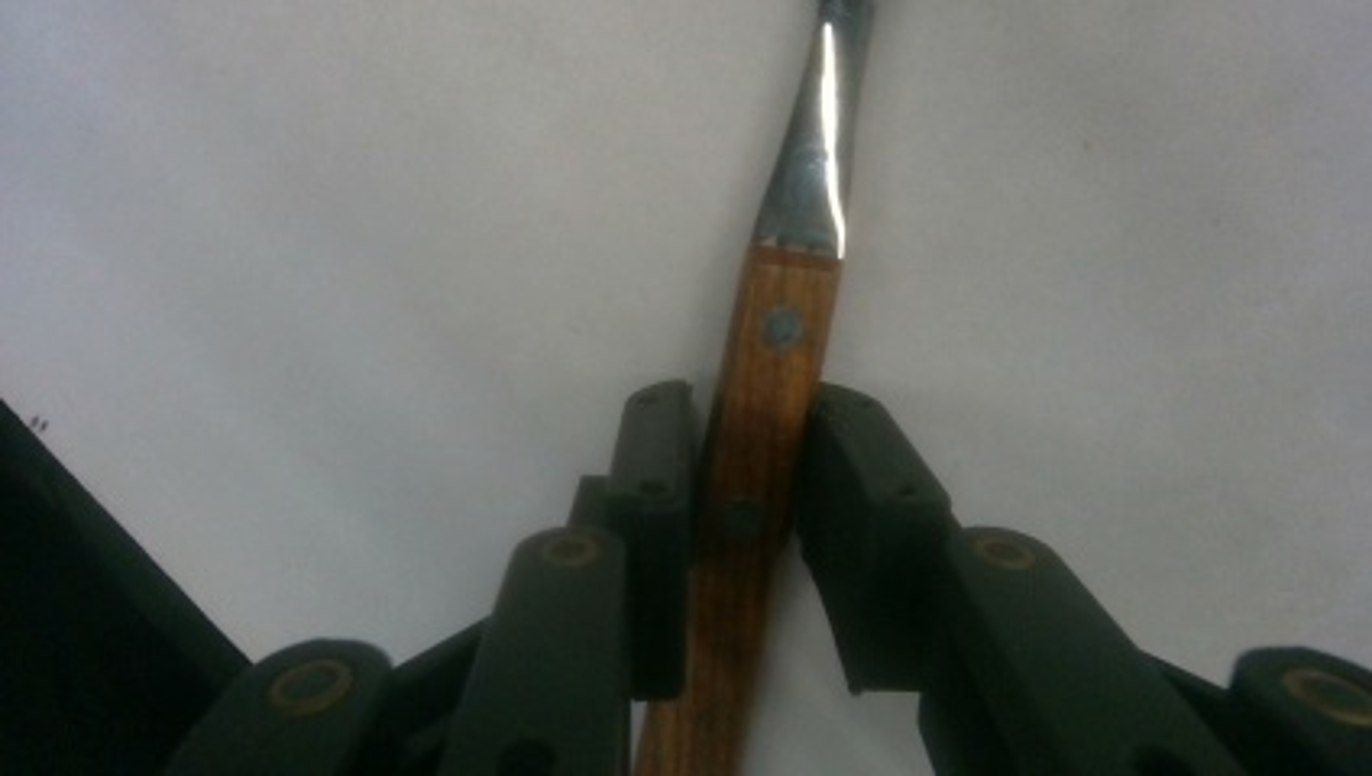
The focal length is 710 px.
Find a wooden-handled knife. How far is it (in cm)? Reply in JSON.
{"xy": [794, 263], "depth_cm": 8.2}
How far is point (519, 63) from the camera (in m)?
0.107
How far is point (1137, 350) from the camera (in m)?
0.104
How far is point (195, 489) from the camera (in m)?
0.118
